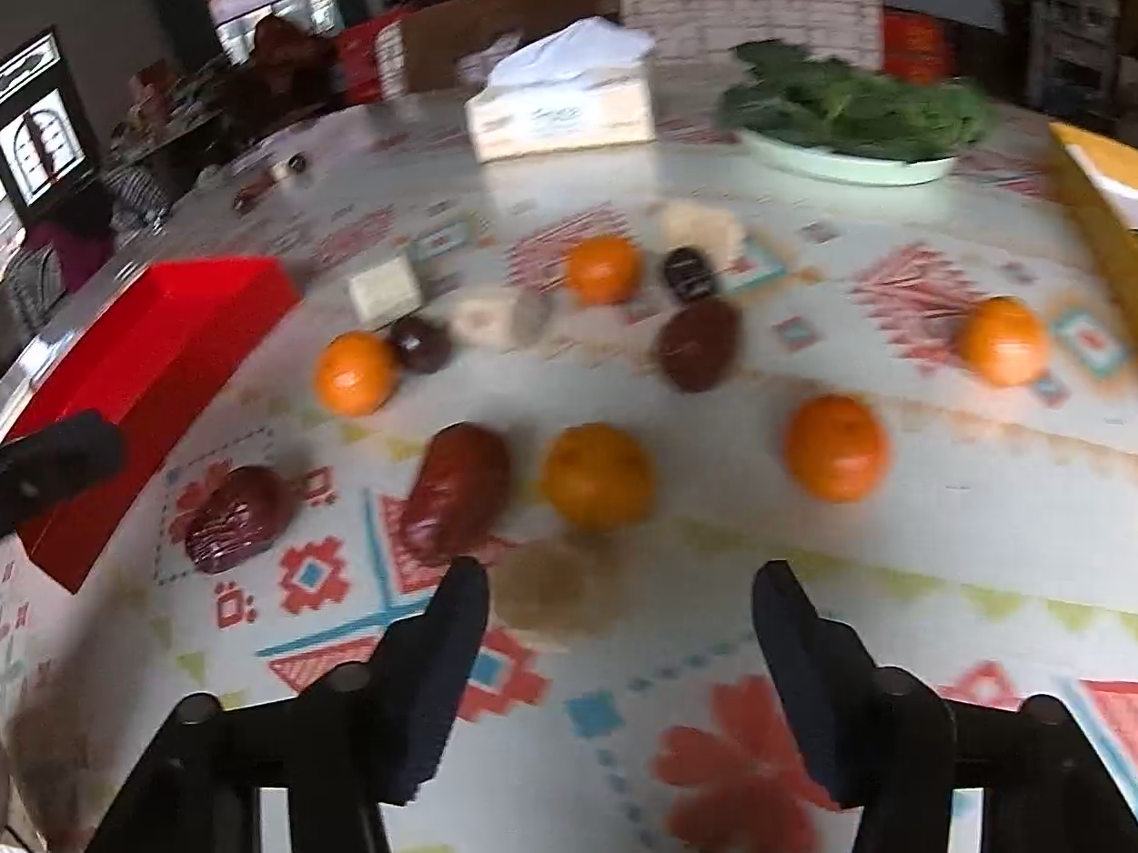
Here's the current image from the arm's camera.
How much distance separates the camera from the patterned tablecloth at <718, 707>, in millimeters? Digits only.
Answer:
132
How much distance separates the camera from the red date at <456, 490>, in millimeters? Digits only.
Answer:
162
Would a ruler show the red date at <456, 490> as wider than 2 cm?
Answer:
yes
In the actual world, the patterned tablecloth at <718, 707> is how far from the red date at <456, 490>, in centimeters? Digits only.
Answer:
9.7
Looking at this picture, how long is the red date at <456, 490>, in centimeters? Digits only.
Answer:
4.7
